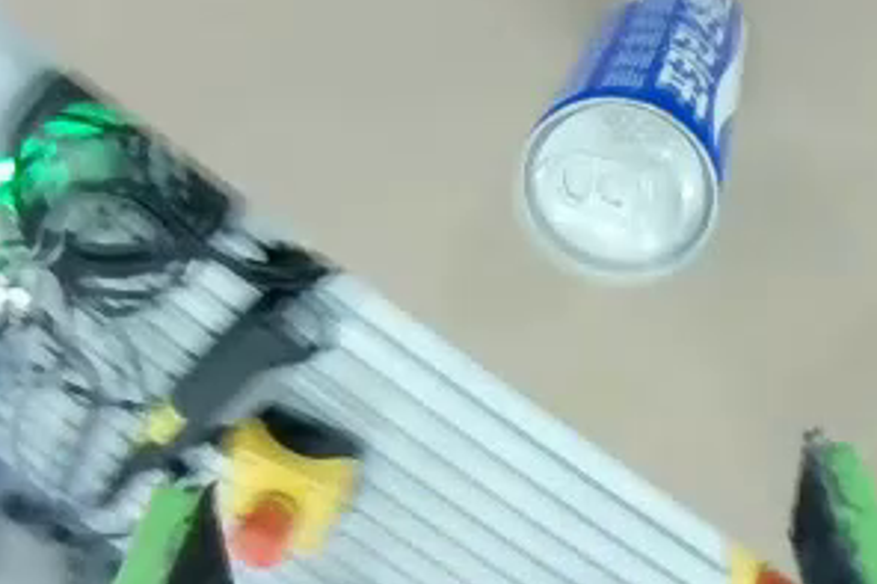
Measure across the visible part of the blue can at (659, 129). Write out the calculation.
Physical span ~ 4.7 cm
Opposite edges: (573, 72), (726, 174)
Span in the image = sqrt((726 - 573)**2 + (174 - 72)**2) = 184 px
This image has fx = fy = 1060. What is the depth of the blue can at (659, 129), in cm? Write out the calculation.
Distance from the camera = focal length * physical span / span in the image = 1060 * 4.7 / 184 = 27.1 cm
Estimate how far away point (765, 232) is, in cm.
41.2
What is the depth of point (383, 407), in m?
0.696
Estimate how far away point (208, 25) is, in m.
0.427
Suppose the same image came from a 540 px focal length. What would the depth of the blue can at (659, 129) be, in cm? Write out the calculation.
Distance from the camera = focal length * physical span / span in the image = 540 * 4.7 / 184 = 13.8 cm
